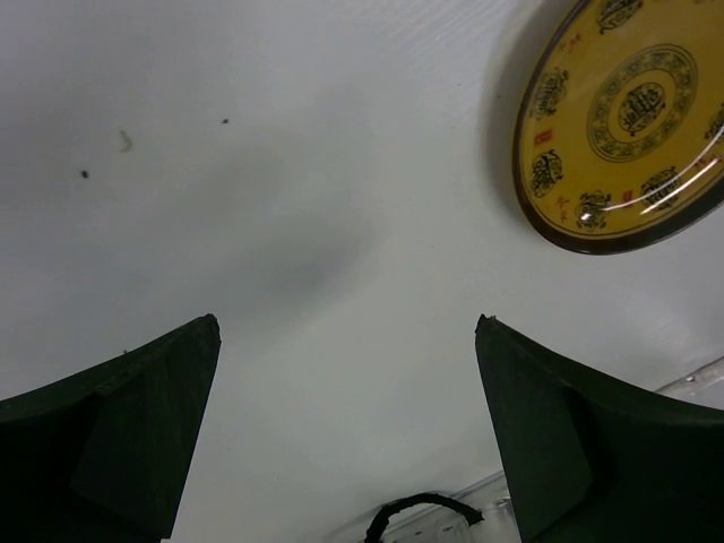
how far forward must the claw go to be level with the yellow plate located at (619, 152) Answer: The yellow plate is 10.8 cm ahead.
left or right of the jaws: the yellow plate Answer: It's right for the yellow plate.
